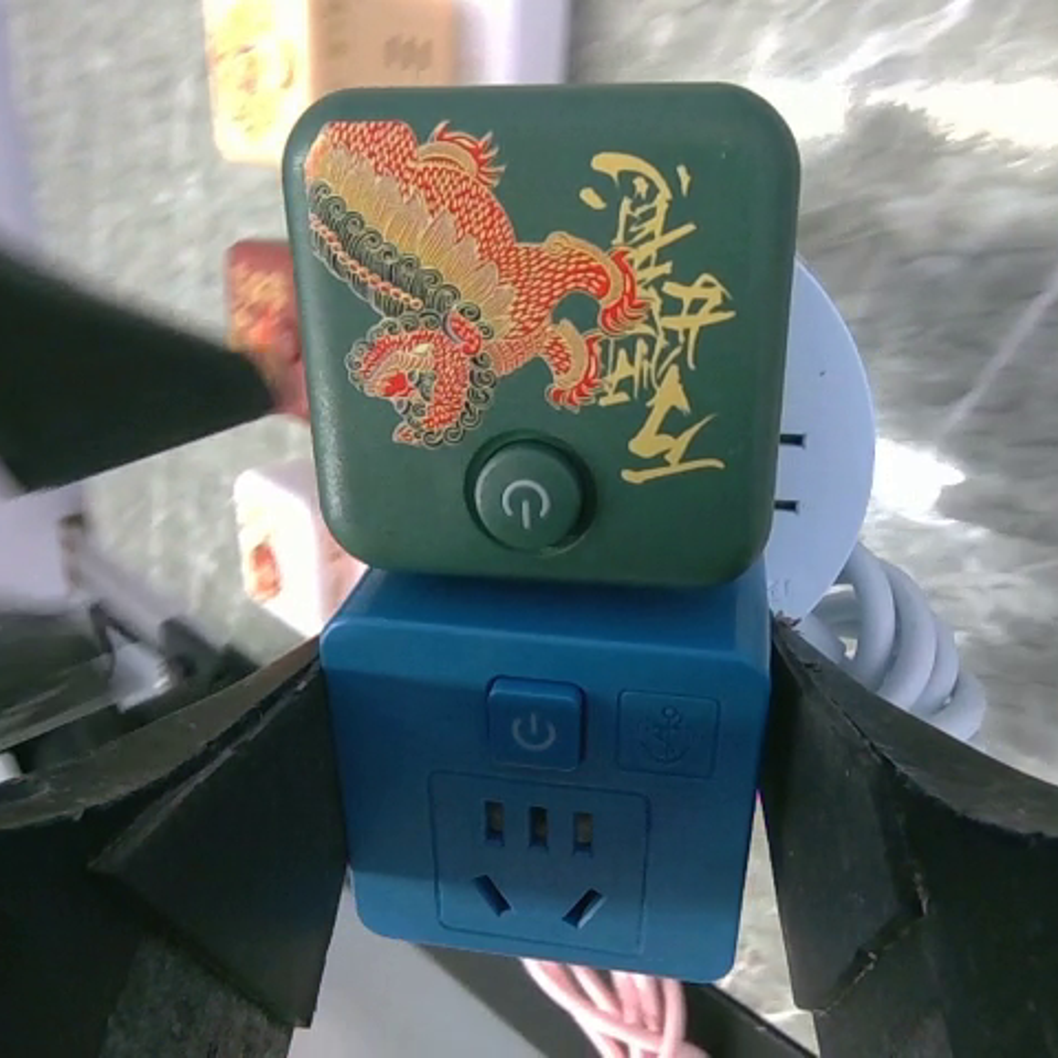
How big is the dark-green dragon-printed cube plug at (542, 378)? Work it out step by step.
Physical size ≈ 5.4 cm
Opposite edges: (542, 87), (542, 578)
Size in the image = 578 - 87 = 491 px
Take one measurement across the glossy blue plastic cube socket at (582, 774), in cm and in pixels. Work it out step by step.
Physical size ≈ 5.7 cm
Opposite edges: (342, 779), (756, 772)
Size in the image = √((756 - 342)² + (779 - 772)²) = 414 px
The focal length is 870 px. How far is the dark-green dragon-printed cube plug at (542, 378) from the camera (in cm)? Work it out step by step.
Distance = focal length · physical size / size in the image = 870 · 5.4 / 491 = 9.6 cm
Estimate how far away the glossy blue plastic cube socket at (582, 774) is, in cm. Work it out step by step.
Distance = focal length · physical size / size in the image = 870 · 5.7 / 414 = 12.0 cm
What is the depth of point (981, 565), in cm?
24.6
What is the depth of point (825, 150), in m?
0.25
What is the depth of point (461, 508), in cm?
10.4
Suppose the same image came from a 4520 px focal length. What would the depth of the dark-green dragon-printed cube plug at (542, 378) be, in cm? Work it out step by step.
Distance = focal length · physical size / size in the image = 4520 · 5.4 / 491 = 49.7 cm
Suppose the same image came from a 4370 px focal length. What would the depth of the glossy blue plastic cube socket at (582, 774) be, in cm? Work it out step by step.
Distance = focal length · physical size / size in the image = 4370 · 5.7 / 414 = 60.2 cm
